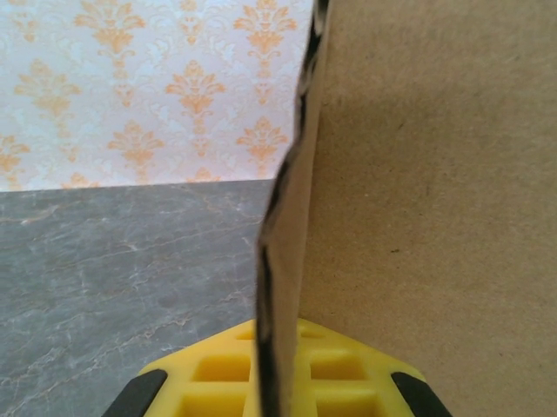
Between the surface at (506, 278) and the surface at (112, 22), the lens is nearest to the surface at (506, 278).
Between the surface at (540, 305) and the surface at (283, 43), the one closer to the camera is the surface at (540, 305).
The scene depth at the surface at (418, 299) is 88 mm.
The camera sees the surface at (417, 268) at a depth of 86 mm.
Measured from the camera, the surface at (146, 298) is 263 mm away.
